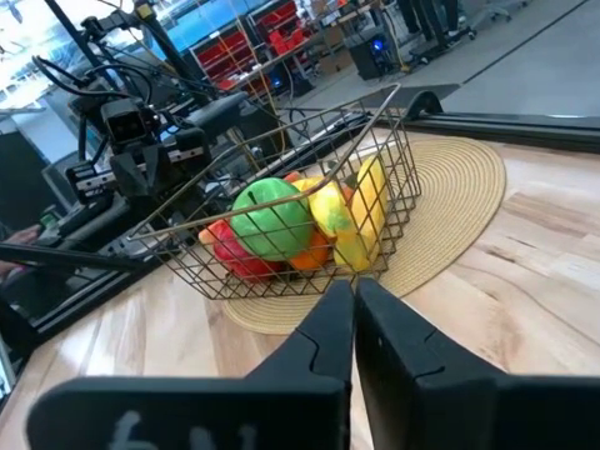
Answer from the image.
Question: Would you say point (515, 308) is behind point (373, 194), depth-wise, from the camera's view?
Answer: no

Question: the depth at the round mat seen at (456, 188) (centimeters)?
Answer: 41.3 centimeters

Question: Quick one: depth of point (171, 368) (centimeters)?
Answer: 41.3 centimeters

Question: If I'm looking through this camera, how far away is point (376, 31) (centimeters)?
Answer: 387.5 centimeters

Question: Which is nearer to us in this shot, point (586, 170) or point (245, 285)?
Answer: point (586, 170)

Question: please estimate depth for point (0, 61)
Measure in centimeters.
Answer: 401.8 centimeters

